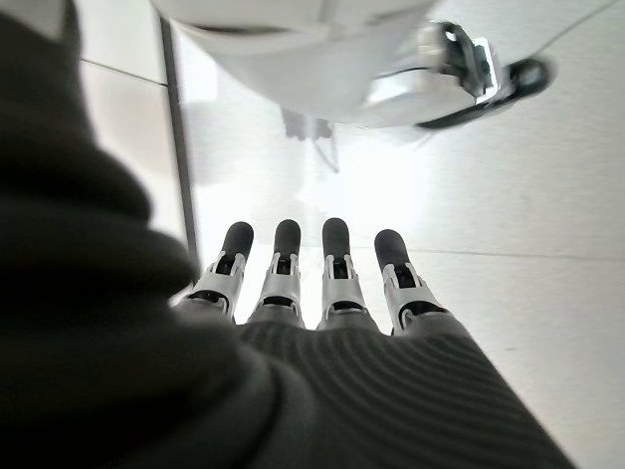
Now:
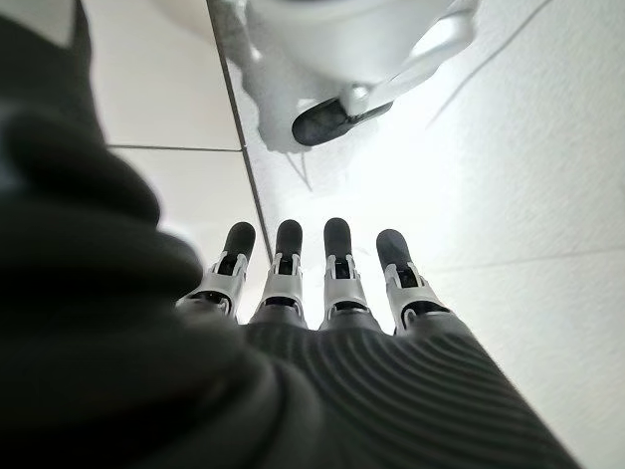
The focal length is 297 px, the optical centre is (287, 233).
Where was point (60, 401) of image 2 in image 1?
on the gripper
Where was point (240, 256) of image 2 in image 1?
on the gripper
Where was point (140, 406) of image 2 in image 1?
on the gripper
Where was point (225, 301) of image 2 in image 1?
on the gripper
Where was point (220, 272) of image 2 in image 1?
on the gripper
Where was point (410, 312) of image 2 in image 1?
on the gripper
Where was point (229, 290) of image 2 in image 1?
on the gripper
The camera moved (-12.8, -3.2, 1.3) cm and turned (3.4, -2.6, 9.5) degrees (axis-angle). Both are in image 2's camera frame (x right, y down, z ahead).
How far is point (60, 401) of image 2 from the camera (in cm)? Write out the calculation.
Match in image 1: it moves with the camera, so can't triangulate
Depth by eye: about 4.1 cm
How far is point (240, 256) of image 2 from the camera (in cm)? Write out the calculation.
Match in image 1: it moves with the camera, so can't triangulate
Depth by eye: about 12.0 cm
